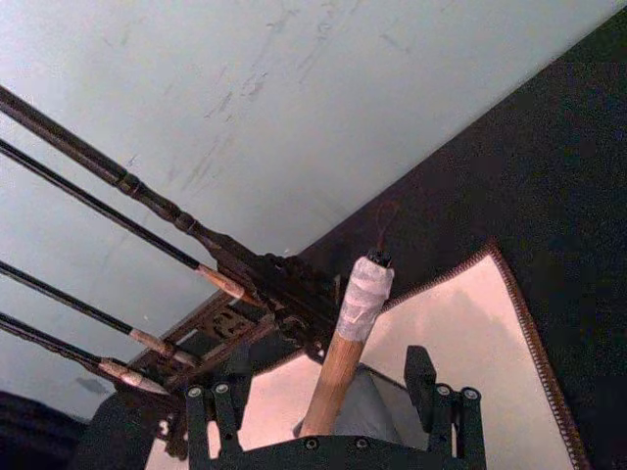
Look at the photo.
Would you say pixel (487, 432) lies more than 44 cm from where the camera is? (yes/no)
No

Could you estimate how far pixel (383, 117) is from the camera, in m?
0.365 m

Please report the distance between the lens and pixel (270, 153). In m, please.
0.400 m

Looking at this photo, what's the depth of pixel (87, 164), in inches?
8.9 in

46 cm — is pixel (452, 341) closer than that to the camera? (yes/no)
Yes

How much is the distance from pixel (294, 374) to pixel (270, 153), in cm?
21.9 cm

